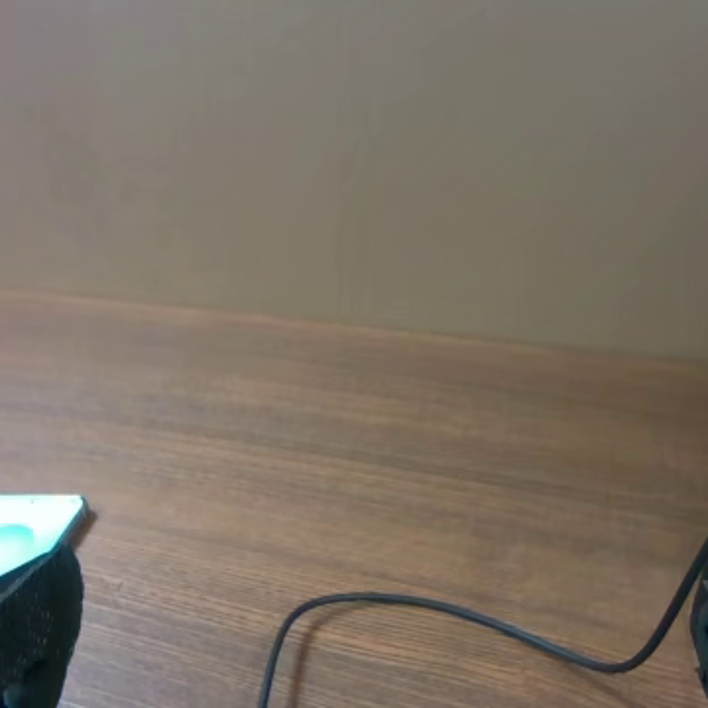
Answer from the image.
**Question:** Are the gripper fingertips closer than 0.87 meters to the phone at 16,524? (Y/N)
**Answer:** Y

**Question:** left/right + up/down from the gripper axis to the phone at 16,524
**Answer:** left by 0.216 meters, down by 0.171 meters

